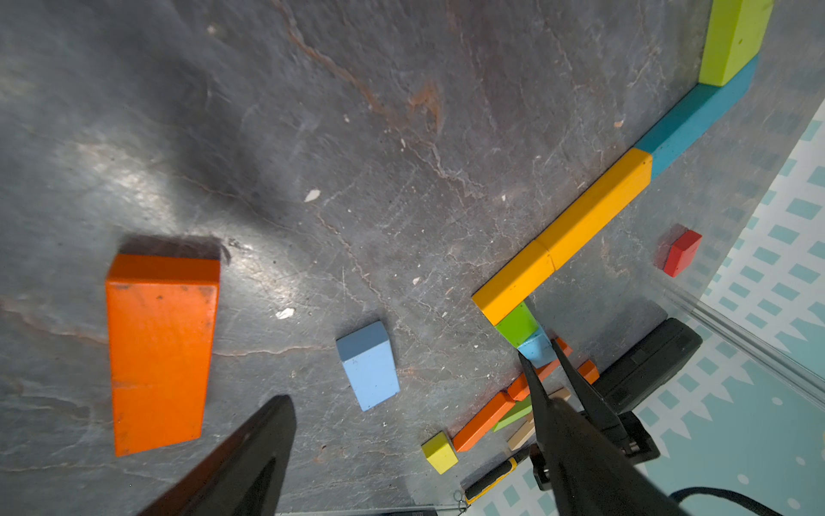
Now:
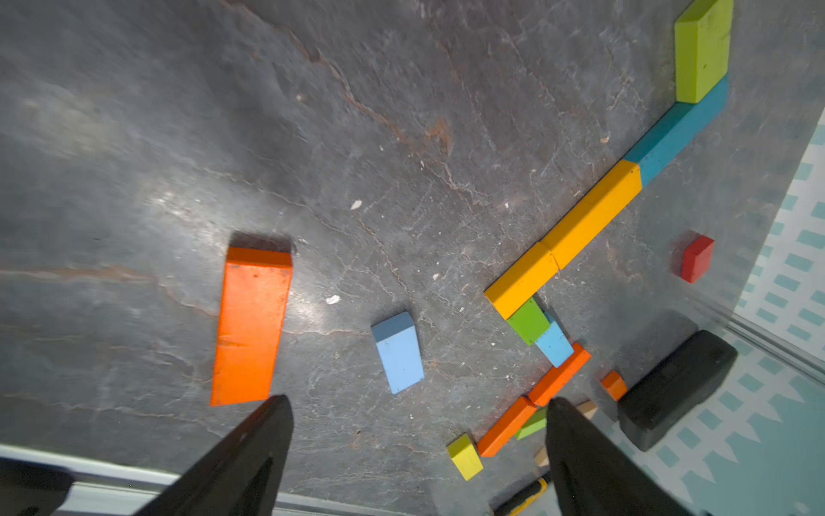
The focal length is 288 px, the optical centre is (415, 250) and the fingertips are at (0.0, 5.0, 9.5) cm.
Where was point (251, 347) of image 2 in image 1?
[166, 383]
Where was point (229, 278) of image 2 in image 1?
[116, 302]
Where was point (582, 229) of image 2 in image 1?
[583, 227]
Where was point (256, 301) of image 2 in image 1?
[166, 328]
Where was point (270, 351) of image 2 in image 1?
[197, 383]
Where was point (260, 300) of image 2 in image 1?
[171, 327]
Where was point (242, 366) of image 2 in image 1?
[155, 406]
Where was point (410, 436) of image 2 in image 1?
[383, 442]
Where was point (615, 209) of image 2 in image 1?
[619, 206]
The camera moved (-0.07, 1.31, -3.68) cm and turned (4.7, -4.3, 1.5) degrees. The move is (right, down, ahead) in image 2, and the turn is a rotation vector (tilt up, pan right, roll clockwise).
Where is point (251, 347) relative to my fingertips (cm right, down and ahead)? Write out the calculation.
Match in image 1: (166, 383)
Lens distortion: small
Corrected for the turn = (166, 383) rotated by (-4.7, 4.3, -1.5) degrees = (196, 410)
Disparity in y = 410 - 347 = 63 px
Pixels from centre = 410 - 250 = 160 px
Depth = (focal length * move down - pixels from centre * move ahead) / disparity = (288 * 1.31 - 160 * (-3.68)) / 63 = (377.28 - (-588.8)) / 63 = 966.08 / 63 = 15.3 cm
Right of the camera: about -8.8 cm
Down from the camera: about 4.8 cm
Offset = (right, down, depth) - fingertips = (-8.8, 4.8, 15.3) - (0.0, 5.0, 9.5) = (-8.8, -0.2, 5.8) cm
If I closed now, would that point be between the fingertips? no
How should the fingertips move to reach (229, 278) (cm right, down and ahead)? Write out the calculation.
Match in image 1: (116, 302)
Lens distortion: small
Corrected for the turn = (116, 302) rotated by (-4.7, 4.3, -1.5) degrees = (154, 329)
Disparity in x = 154 - 229 = -75 px
Pixels from centre = 154 - 415 = -261 px
Depth = (focal length * move right - pixels from centre * move ahead) / disparity = (288 * (-0.07) - (-261) * (-3.68)) / (-75) = (-20.16 - 960.48) / (-75) = -980.64 / (-75) = 13.1 cm
Right of the camera = (x - centre x) * depth / focal length = (229 - 415) * 13.1 / 288 = -8.5 cm
Down from the camera = (y - centre y) * depth / focal length = (278 - 250) * 13.1 / 288 = 1.3 cm
Offset = (right, down, depth) - fingertips = (-8.5, 1.3, 13.1) - (0.0, 5.0, 9.5) = (-8.5, -3.7, 3.6) cm
If I closed now, would that point be between the fingertips? no
